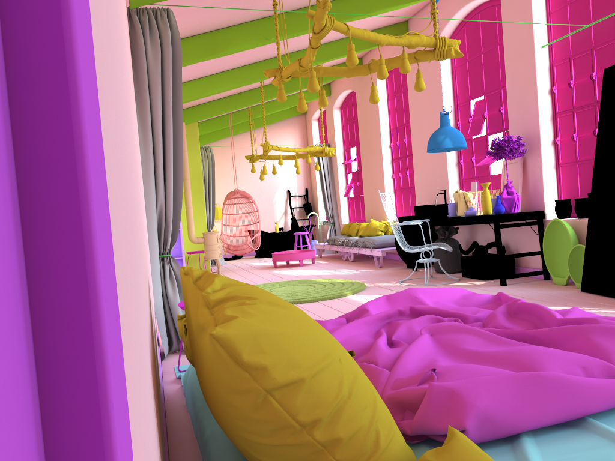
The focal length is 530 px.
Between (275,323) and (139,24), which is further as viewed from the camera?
(139,24)

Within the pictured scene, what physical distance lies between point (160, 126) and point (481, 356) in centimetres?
314

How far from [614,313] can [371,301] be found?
96.7 inches

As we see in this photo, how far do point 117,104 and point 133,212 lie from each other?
0.84 feet

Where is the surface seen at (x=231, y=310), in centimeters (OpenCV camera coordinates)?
(-19, 18, 132)

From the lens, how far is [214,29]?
607cm

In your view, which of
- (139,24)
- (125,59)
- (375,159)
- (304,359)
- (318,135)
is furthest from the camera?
(318,135)

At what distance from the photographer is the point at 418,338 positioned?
7.51 ft

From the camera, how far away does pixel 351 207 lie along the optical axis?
506 inches

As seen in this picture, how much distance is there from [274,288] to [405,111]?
4613 millimetres

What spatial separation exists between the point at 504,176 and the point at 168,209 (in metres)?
4.51

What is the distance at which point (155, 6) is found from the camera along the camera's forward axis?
486 cm

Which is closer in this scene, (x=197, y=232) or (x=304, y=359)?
(x=304, y=359)

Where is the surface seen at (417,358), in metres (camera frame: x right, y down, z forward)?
(0.44, 0.49, 2.12)

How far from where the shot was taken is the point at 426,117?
8.70 m

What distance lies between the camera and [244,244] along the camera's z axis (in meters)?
10.4

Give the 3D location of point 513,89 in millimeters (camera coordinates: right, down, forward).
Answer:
(2556, -1834, 6618)

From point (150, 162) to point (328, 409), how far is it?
334 centimetres

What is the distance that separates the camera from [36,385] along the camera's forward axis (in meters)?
0.17

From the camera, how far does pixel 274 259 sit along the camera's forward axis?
413 inches

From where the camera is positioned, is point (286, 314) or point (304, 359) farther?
point (286, 314)

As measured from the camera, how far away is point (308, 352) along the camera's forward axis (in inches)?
52.4

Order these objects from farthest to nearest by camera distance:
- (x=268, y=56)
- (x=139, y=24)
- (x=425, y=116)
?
1. (x=425, y=116)
2. (x=268, y=56)
3. (x=139, y=24)
